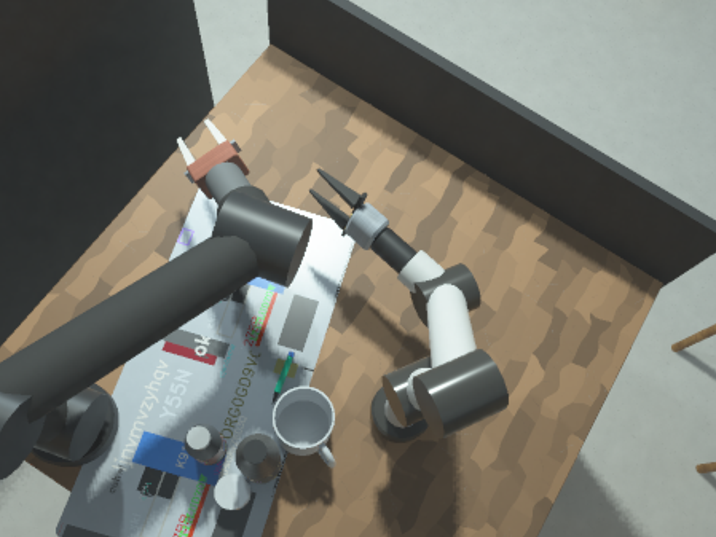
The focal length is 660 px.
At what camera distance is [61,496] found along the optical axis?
175.6 cm

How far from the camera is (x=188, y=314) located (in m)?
0.80

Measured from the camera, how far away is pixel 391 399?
858 millimetres

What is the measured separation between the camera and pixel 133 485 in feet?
3.17

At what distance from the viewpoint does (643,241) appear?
3.682ft

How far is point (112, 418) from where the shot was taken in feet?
3.17

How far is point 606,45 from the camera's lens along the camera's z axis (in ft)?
8.19

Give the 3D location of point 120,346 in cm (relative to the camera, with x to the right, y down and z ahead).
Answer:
(-26.9, 9.0, 75.3)

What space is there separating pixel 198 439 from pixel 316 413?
212mm

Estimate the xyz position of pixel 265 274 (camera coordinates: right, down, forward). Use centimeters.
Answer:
(-11.8, 0.9, 84.7)

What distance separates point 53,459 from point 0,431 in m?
0.30

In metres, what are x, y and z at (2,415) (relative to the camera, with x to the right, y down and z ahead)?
(-0.361, 0.150, 0.675)

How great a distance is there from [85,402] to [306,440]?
0.32 m

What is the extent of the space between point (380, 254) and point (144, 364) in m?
0.41

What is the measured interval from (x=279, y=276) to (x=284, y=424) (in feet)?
0.95

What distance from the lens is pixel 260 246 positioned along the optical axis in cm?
82.5

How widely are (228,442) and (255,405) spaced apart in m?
0.07

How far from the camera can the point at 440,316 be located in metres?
0.83
